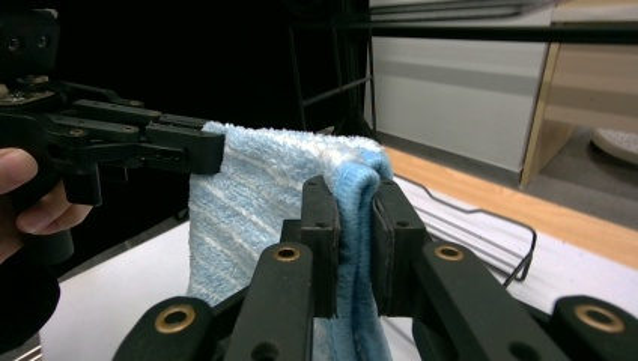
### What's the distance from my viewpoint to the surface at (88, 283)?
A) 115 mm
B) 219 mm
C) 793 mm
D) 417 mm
D)

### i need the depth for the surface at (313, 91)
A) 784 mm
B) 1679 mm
B)

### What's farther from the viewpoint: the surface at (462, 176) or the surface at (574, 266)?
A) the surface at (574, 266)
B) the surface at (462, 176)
B)

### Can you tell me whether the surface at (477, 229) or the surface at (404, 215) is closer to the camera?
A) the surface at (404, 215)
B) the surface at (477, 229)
A)

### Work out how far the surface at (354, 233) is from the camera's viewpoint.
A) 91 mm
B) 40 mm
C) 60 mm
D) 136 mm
A)

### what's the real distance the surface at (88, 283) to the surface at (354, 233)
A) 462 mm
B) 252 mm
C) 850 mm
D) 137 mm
A)

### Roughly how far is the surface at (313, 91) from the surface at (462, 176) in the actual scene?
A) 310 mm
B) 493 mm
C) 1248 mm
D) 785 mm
C)

